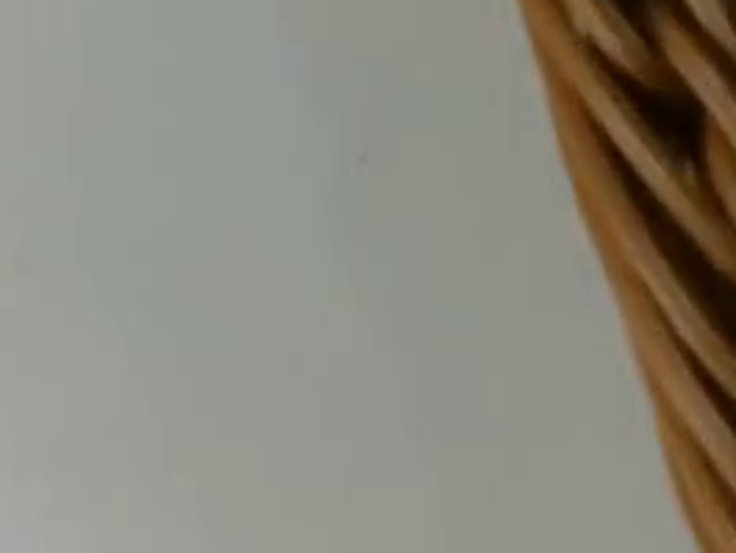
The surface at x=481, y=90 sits 20.0 centimeters from the camera.
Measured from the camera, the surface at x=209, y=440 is 20.6 centimeters away.
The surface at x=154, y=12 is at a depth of 21.0 centimeters.
